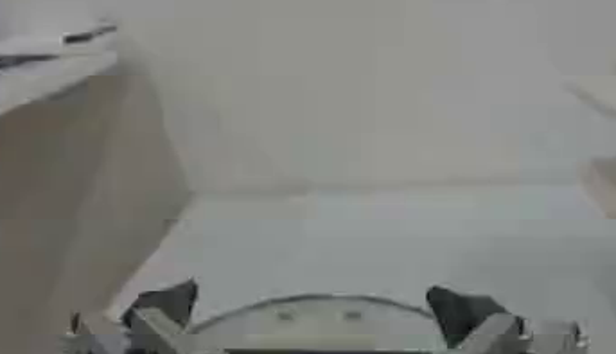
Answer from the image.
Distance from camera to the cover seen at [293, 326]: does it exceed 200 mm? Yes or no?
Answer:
yes
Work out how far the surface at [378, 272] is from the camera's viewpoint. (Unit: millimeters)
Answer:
around 565 mm
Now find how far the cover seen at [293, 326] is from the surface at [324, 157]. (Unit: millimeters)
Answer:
around 302 mm
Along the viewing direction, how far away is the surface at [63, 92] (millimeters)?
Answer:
around 783 mm
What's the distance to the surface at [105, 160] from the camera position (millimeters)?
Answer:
around 806 mm
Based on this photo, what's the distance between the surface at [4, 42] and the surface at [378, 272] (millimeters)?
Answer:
around 560 mm
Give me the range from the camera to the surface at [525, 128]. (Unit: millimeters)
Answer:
around 711 mm
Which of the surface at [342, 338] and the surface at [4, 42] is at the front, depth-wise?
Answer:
the surface at [342, 338]
